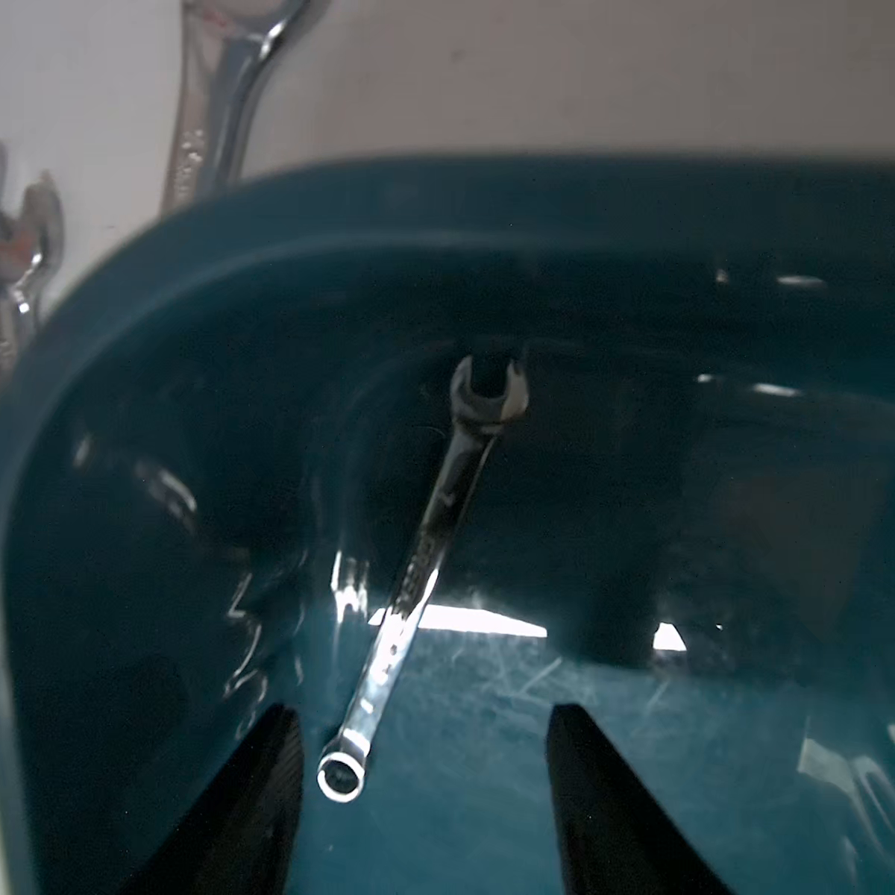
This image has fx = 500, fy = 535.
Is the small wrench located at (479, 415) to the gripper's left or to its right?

Right.

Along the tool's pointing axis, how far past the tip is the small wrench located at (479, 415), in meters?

0.029m.

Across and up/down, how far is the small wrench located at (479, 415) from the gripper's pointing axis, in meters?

0.011m right and 0.048m up.

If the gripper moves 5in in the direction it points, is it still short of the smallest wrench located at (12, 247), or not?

No.

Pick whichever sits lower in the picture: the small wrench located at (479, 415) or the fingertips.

The fingertips.

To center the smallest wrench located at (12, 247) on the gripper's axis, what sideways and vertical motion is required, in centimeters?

10.1cm left and 7.3cm up.

